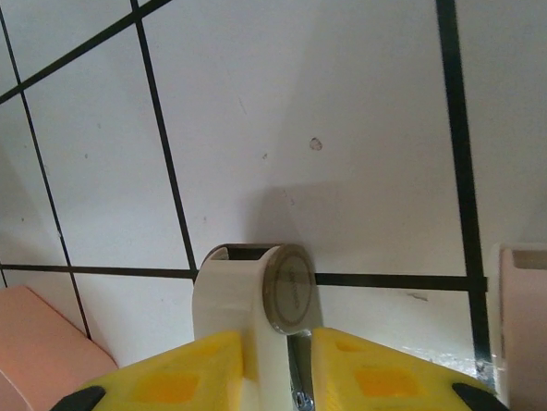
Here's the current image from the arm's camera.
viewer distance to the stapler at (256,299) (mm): 93
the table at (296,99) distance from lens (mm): 107
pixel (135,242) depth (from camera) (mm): 164
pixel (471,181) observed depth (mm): 87
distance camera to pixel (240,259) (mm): 106
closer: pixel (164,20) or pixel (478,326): pixel (478,326)
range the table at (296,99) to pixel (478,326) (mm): 78
